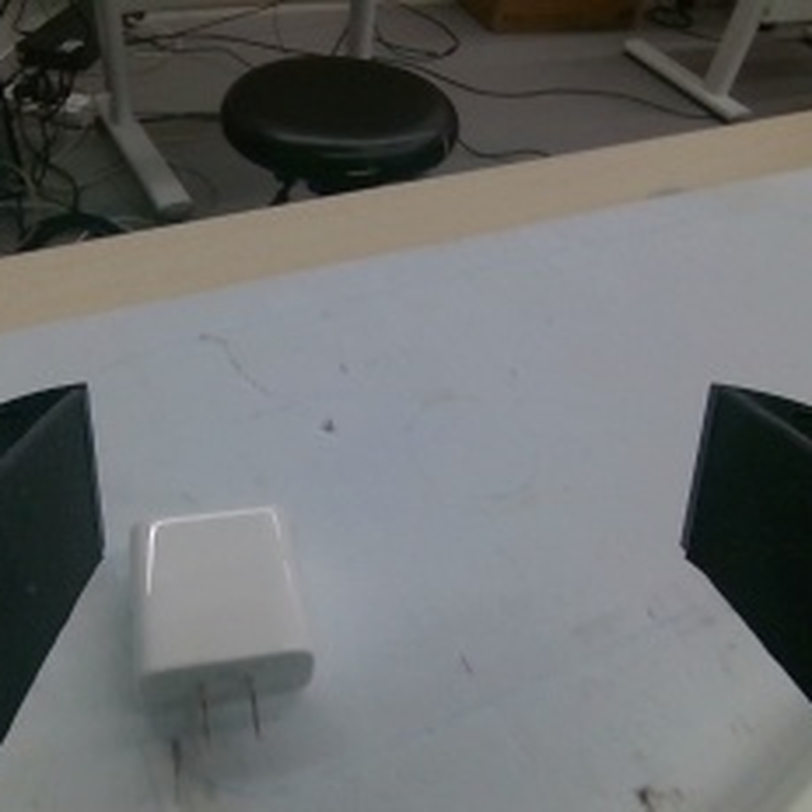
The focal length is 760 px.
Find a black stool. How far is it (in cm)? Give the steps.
Position in the image: (337, 117)
Endpoints: (228, 143), (441, 100)
Size in the image = √((441 − 228)² + (143 − 100)²) = 217 px
True size ≈ 28.2 cm
Distance = focal length × true size / size in the image = 760 × 28.2 / 217 = 98.8 cm
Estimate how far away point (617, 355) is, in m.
0.326
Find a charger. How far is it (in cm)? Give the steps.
Position in the image: (222, 600)
Endpoints: (206, 517), (228, 698)
Size in the image = √((228 − 206)² + (698 − 517)²) = 182 px
True size ≈ 5.1 cm
Distance = focal length × true size / size in the image = 760 × 5.1 / 182 = 21.3 cm
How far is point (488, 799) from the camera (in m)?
0.200
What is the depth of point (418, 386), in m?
0.304
